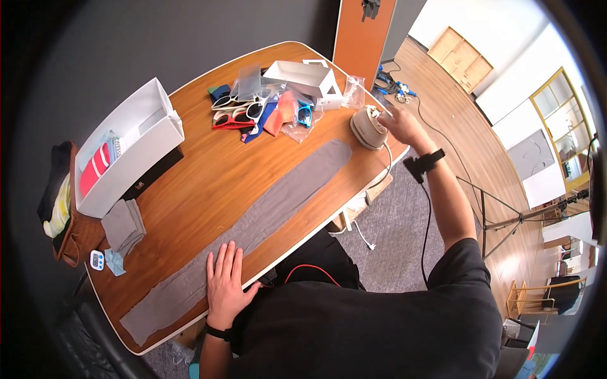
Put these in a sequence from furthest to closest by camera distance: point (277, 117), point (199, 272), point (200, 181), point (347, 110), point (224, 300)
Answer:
point (347, 110) → point (277, 117) → point (200, 181) → point (199, 272) → point (224, 300)

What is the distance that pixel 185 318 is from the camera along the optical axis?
13.65 inches

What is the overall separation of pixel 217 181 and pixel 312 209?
264 millimetres

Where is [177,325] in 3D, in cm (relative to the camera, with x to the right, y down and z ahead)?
(-34.7, 34.1, 33.4)

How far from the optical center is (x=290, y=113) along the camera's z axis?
525 mm

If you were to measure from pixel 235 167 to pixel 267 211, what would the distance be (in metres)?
0.152

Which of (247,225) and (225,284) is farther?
(247,225)

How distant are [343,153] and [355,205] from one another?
20.69 inches

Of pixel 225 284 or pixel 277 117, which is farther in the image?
pixel 277 117

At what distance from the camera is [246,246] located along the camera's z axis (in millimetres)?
442

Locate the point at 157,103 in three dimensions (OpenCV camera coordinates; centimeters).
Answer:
(-46.0, -28.0, 40.1)

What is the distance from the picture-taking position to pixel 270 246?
1.489 ft

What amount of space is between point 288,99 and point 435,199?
476 millimetres

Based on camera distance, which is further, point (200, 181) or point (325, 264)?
point (325, 264)

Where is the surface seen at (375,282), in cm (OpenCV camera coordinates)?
(41.7, 55.6, 110.2)

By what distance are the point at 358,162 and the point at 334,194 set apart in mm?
127

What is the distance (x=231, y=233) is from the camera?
0.444 metres

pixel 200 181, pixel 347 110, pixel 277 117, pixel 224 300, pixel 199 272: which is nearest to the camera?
pixel 224 300

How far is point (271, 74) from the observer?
53.8cm

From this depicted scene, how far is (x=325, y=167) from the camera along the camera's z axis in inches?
21.01

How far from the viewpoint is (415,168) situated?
1.356 feet

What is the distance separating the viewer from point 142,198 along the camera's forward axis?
424mm

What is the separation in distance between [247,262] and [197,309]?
0.644 feet
